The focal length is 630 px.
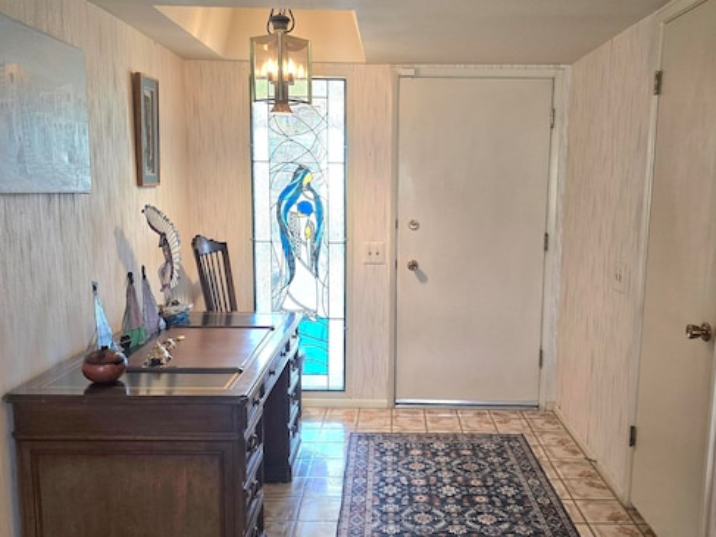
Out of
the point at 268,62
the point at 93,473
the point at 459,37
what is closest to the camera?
the point at 93,473

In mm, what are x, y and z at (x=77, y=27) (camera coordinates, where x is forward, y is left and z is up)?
(2485, 1077, 927)

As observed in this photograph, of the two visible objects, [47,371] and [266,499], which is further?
[266,499]

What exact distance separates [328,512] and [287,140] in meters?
2.20

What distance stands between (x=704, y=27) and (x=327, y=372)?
2.85 meters

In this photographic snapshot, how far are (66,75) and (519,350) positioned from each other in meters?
2.94

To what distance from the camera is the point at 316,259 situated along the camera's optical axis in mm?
4002

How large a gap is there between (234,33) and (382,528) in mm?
2848

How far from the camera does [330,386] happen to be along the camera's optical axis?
13.5ft

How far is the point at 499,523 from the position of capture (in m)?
2.68

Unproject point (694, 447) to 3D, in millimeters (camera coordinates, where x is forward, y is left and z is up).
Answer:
(2182, -1195, -636)

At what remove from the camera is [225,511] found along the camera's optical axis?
208 cm

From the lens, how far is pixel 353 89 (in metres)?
3.85

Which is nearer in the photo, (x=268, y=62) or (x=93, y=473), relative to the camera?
(x=93, y=473)

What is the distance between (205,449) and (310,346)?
206cm

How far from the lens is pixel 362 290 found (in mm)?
4005

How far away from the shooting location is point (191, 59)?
3.85 meters

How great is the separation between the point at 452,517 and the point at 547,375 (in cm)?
157

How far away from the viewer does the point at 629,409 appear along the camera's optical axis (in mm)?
2756

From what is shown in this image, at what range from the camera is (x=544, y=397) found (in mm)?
4040

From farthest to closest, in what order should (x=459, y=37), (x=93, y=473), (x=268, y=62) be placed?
(x=459, y=37), (x=268, y=62), (x=93, y=473)

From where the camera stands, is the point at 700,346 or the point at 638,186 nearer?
the point at 700,346

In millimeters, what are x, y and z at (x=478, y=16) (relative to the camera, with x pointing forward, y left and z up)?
(2658, -511, 1062)
